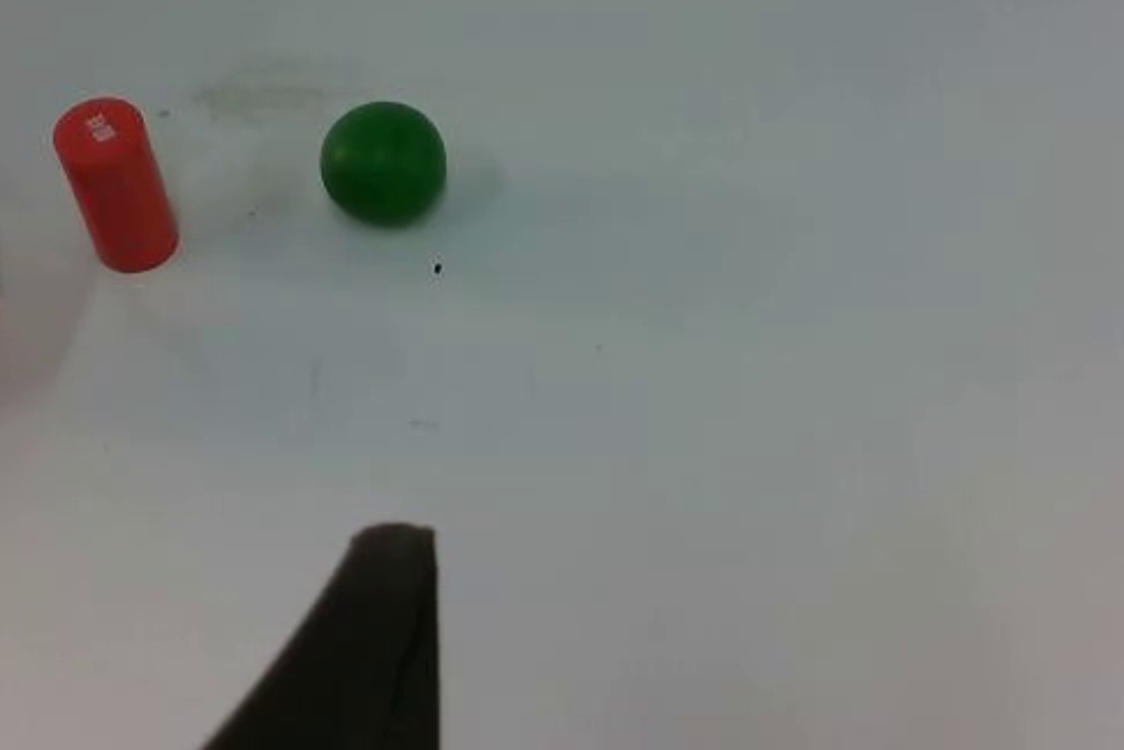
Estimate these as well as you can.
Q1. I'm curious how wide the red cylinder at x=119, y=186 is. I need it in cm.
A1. 2.8 cm

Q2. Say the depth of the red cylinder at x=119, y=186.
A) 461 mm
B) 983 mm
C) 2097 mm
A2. A)

